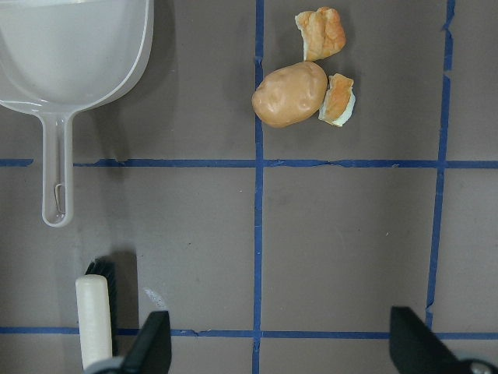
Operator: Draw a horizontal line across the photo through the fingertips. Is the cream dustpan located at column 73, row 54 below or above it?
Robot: above
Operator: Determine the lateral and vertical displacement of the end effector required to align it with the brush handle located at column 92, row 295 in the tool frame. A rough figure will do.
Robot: 21cm left, 11cm down
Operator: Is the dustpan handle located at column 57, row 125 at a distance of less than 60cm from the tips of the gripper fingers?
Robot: yes
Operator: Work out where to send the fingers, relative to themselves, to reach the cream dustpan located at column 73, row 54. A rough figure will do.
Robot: 24cm left, 19cm up, 32cm forward
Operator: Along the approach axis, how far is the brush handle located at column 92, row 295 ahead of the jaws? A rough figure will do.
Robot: 28cm
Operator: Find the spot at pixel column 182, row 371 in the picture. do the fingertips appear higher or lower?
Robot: higher
